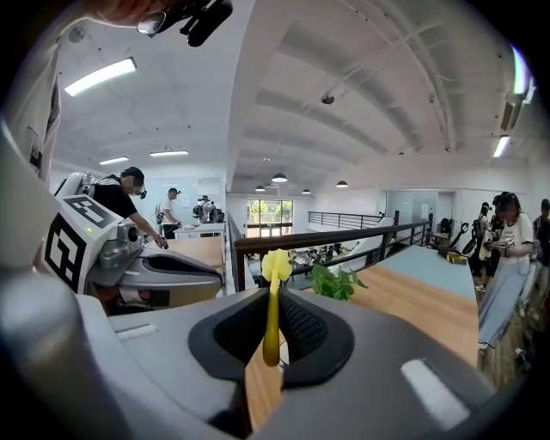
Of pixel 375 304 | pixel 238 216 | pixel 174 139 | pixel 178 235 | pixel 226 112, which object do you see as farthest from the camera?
pixel 238 216

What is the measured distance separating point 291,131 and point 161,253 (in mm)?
4490

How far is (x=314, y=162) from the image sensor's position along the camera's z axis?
5481 millimetres

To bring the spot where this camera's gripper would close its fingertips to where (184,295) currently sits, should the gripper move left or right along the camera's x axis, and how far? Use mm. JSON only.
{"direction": "left", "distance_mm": 78}

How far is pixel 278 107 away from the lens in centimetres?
251.6

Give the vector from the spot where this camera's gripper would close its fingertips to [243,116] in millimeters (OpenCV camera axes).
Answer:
(-326, -1204, 1043)

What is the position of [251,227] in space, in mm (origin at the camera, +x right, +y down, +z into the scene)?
(-1109, 211, 6151)

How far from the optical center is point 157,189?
3.662 meters

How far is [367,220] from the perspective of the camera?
5.084m

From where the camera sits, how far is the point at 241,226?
6.106 metres

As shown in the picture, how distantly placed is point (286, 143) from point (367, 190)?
4157mm

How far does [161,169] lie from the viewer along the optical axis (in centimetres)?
363.7

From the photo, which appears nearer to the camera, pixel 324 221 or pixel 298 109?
pixel 298 109

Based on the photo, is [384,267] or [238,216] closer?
[384,267]

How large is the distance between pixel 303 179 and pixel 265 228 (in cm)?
331.7

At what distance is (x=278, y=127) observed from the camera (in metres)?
3.302

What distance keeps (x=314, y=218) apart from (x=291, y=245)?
666.4 centimetres

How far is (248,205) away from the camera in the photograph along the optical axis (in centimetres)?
616.5

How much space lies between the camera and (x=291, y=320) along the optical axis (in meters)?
0.080

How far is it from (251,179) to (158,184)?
13.004ft

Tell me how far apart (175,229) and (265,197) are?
14.937 ft

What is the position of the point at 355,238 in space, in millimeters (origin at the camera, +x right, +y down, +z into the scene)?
(668, 128, 968)

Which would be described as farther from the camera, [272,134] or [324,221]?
[324,221]

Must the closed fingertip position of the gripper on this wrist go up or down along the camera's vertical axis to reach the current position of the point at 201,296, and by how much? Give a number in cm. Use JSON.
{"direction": "down", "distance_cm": 2.2}

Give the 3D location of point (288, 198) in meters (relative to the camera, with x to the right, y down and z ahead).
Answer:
(0.725, -1.259, 6.703)

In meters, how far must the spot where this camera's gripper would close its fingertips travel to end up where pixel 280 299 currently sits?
0.018

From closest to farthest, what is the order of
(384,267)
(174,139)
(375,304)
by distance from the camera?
(375,304), (384,267), (174,139)
